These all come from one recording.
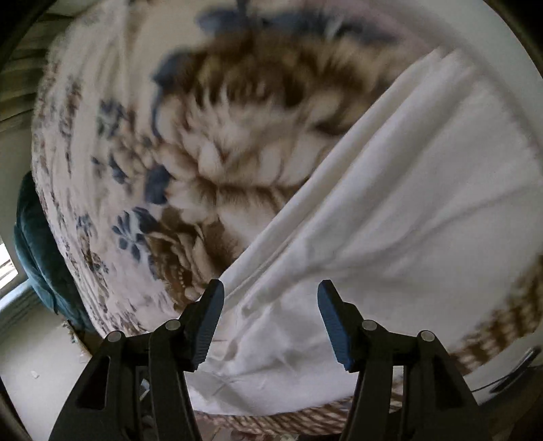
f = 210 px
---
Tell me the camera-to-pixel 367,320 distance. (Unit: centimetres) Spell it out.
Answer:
eight centimetres
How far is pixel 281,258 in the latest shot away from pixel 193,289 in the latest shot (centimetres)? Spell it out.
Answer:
eleven centimetres
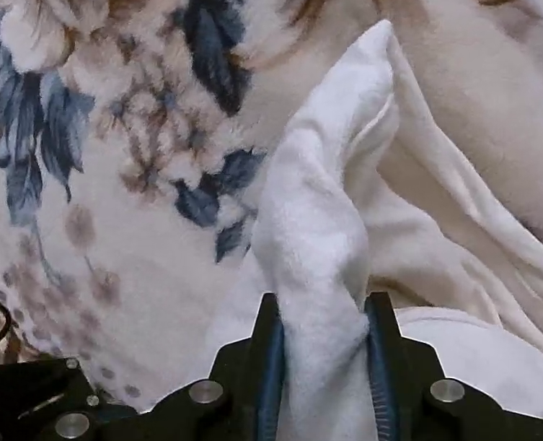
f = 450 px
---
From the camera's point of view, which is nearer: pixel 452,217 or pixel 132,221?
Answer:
pixel 452,217
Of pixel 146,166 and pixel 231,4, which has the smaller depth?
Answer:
pixel 231,4
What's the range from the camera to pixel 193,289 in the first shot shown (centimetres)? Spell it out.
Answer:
nineteen centimetres
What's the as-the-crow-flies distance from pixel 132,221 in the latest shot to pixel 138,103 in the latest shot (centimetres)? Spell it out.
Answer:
six centimetres
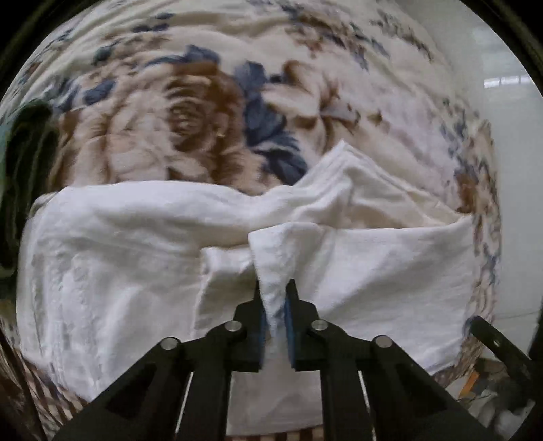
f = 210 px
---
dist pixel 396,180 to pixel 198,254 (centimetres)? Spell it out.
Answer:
nineteen centimetres
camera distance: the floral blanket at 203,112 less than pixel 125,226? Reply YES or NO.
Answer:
NO
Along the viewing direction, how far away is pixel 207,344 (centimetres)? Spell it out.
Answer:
seven centimetres
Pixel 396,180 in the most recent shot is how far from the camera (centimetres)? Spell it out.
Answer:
eighteen centimetres
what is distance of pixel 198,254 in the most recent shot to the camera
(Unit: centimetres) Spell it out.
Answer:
thirteen centimetres
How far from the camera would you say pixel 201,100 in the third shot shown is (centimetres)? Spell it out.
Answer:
fifteen centimetres
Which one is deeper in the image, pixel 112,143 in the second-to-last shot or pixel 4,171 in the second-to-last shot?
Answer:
pixel 4,171 in the second-to-last shot
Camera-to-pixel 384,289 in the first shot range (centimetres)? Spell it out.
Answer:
twelve centimetres
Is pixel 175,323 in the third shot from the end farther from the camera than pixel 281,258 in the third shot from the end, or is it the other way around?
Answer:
pixel 281,258 in the third shot from the end
